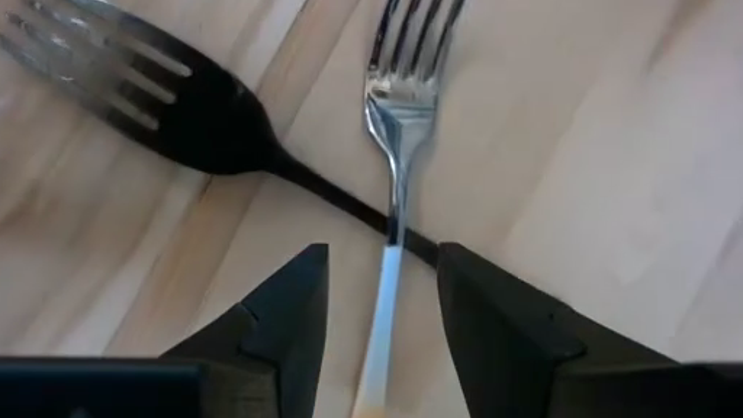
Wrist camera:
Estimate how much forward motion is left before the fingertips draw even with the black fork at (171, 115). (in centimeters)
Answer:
0.7 centimeters
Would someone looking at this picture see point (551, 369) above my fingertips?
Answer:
no
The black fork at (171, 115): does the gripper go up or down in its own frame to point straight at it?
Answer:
up
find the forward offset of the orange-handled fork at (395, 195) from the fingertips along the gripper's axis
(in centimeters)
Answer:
2.3 centimeters
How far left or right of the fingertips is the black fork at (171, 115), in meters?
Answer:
0.049 meters to the left
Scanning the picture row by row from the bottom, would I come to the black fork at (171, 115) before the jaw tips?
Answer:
no
